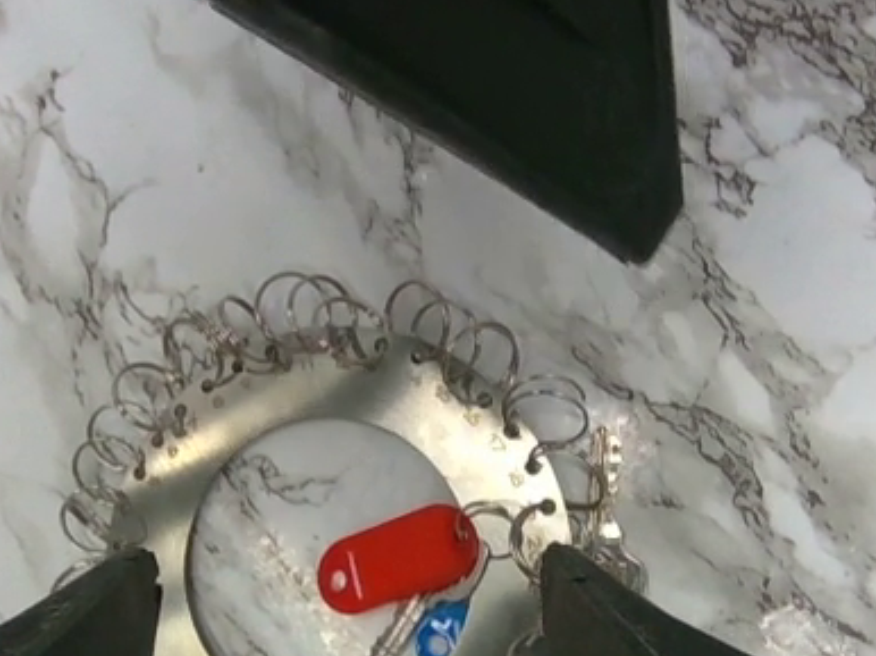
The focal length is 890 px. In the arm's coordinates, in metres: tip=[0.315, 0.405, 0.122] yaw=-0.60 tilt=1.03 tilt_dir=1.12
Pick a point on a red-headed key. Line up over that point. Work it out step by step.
Red-headed key: pixel (416, 552)
Where the gripper would land: (448, 569)
Offset right in the image: about -0.009 m
Offset up in the image: about 0.005 m
Image right, in the arm's axes = (cos(yaw), sin(yaw)) = (cos(-0.60), sin(-0.60)) = (0.825, -0.565)
Image up, in the arm's axes = (-sin(yaw), cos(yaw)) = (0.565, 0.825)
Move = offset right * image right + offset up * image up = -0.009 * (0.825, -0.565) + 0.005 * (0.565, 0.825) = (-0.005, 0.009) m
Goal = tip + move = (0.315, 0.405) + (-0.005, 0.009) = (0.310, 0.414) m
Distance to move = sqrt((-0.005)^2 + 0.009^2) = 0.010 m
Lined up to begin with (within 0.02 m)? 0.010 < 0.02, so yes
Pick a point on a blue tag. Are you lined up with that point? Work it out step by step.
Blue tag: pixel (443, 625)
Where the gripper would land: (448, 569)
Offset right in the image: about -0.003 m
Offset up in the image: about -0.015 m
Image right, in the arm's axes = (cos(yaw), sin(yaw)) = (cos(-0.60), sin(-0.60)) = (0.825, -0.565)
Image up, in the arm's axes = (-sin(yaw), cos(yaw)) = (0.565, 0.825)
Move = offset right * image right + offset up * image up = -0.003 * (0.825, -0.565) + (-0.015) * (0.565, 0.825) = (-0.011, -0.011) m
Goal = tip + move = (0.315, 0.405) + (-0.011, -0.011) = (0.304, 0.394) m
Distance to move = sqrt((-0.011)^2 + (-0.011)^2) = 0.016 m
Lined up (within 0.02 m)? 0.016 < 0.02, so yes
